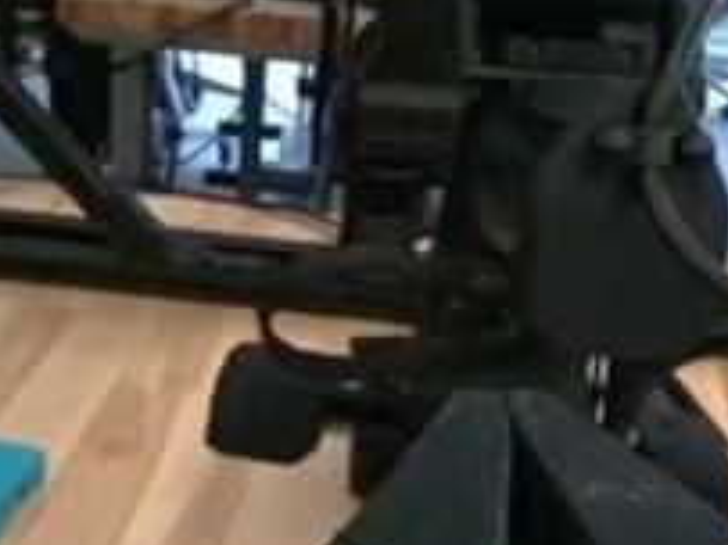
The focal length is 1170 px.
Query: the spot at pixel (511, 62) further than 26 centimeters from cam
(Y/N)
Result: Y
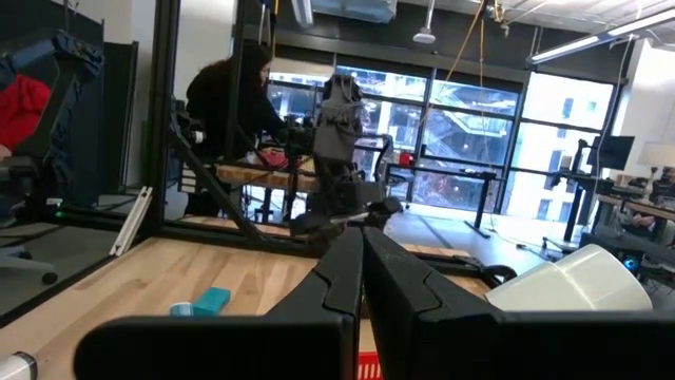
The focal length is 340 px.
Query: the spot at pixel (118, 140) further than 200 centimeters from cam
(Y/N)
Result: Y
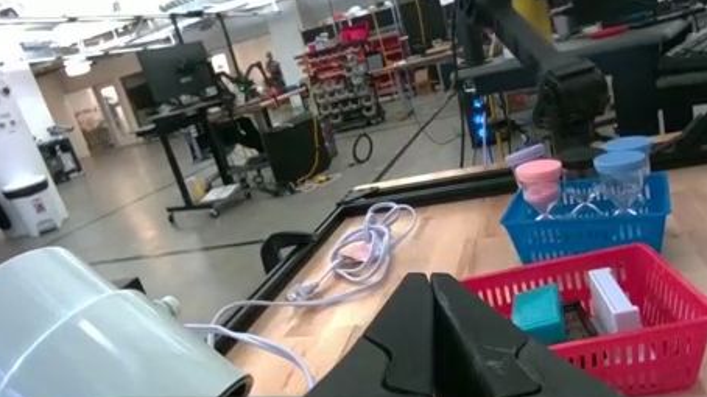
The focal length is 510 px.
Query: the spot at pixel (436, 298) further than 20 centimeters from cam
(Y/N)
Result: N
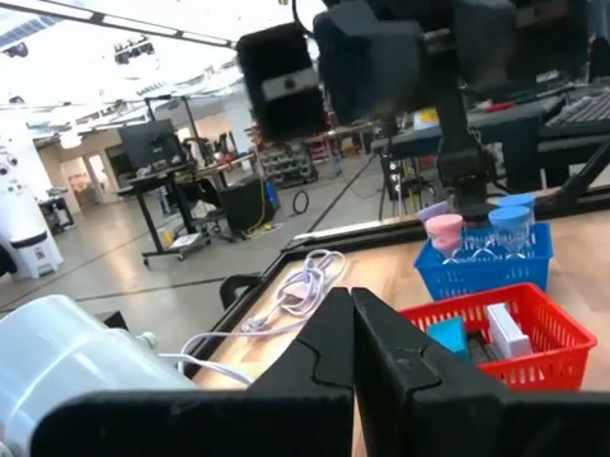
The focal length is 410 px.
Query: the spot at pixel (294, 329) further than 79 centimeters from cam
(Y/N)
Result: N
